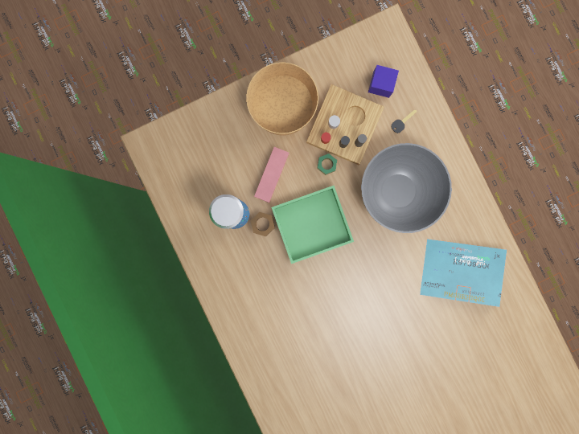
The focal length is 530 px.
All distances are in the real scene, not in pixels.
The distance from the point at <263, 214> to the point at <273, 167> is 9 cm.
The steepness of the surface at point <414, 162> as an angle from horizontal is 50°.
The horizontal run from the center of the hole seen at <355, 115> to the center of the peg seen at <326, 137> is 7 cm.
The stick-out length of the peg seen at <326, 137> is 2 cm.
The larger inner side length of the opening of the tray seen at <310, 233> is 11 cm.
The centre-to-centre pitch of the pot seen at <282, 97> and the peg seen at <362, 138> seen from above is 15 cm.
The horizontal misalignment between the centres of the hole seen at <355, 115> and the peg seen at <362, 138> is 5 cm.
